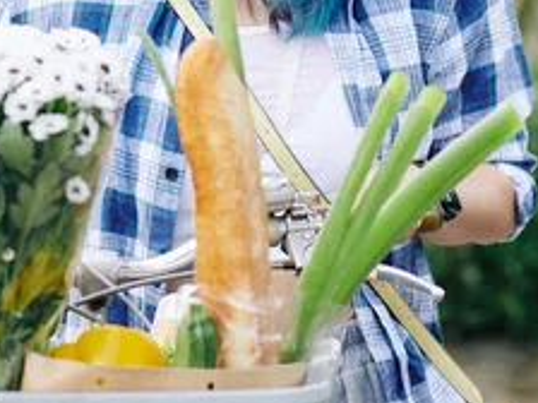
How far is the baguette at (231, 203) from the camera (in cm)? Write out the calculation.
Endpoints: (206, 35), (245, 370)
Physical span ~ 26.5 cm
Span in the image = sqrt((245 - 206)**2 + (370 - 35)**2) = 337 px
Focal length ~ 2120 px
Depth = focal length * physical span / span in the image = 2120 * 26.5 / 337 = 166.7 cm
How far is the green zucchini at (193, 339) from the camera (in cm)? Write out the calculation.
Endpoints: (197, 302), (197, 368)
Physical span ~ 5.2 cm
Span in the image = 368 - 302 = 66 px
Depth = focal length * physical span / span in the image = 2120 * 5.2 / 66 = 167.0 cm
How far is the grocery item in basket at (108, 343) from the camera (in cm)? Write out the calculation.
Endpoints: (52, 349), (166, 359)
Physical span ~ 9.0 cm
Span in the image = sqrt((166 - 52)**2 + (359 - 349)**2) = 114 px
Depth = focal length * physical span / span in the image = 2120 * 9.0 / 114 = 167.4 cm
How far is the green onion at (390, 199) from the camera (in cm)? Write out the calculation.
Endpoints: (518, 110), (287, 354)
Physical span ~ 26.5 cm
Span in the image = sqrt((518 - 287)**2 + (354 - 110)**2) = 336 px
Depth = focal length * physical span / span in the image = 2120 * 26.5 / 336 = 167.2 cm
